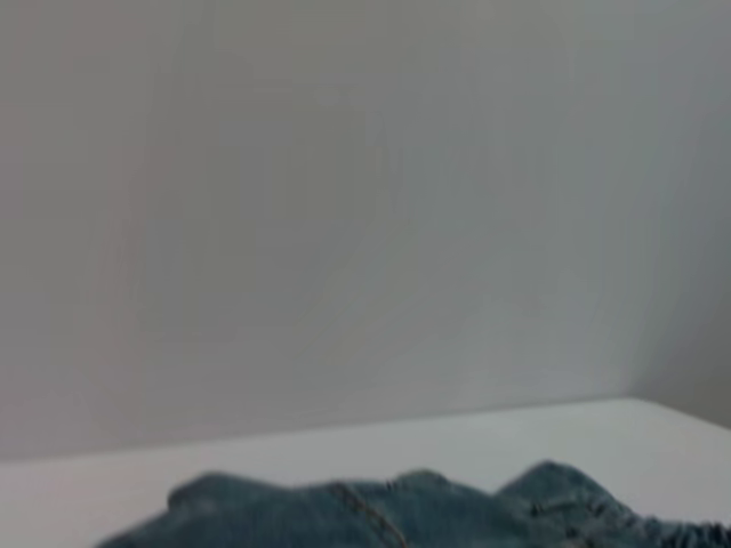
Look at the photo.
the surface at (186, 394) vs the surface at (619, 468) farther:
surface at (619, 468)
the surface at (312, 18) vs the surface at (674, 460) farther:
surface at (674, 460)
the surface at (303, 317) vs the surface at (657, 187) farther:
surface at (657, 187)
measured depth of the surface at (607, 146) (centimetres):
64
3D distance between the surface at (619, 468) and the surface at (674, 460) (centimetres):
7
